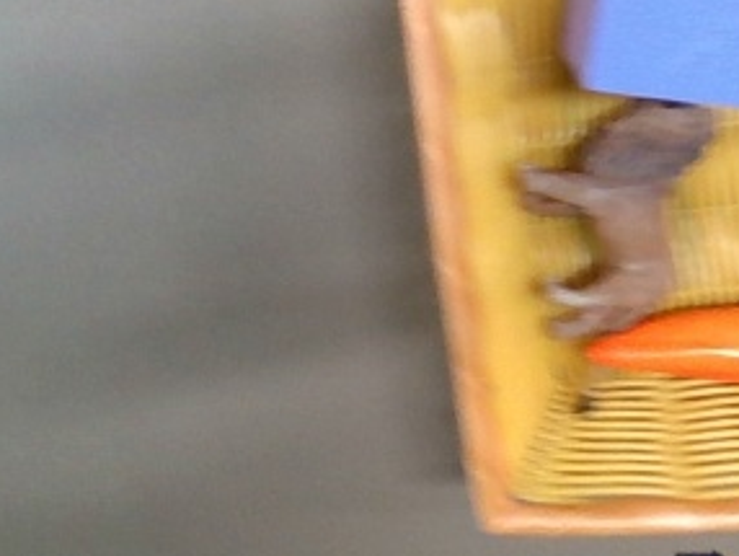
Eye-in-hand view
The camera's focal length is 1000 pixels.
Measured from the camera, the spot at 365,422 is 44 cm away.
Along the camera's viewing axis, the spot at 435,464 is 44 cm out.
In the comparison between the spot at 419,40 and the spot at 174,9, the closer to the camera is the spot at 419,40.
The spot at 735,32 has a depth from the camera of 32 cm.
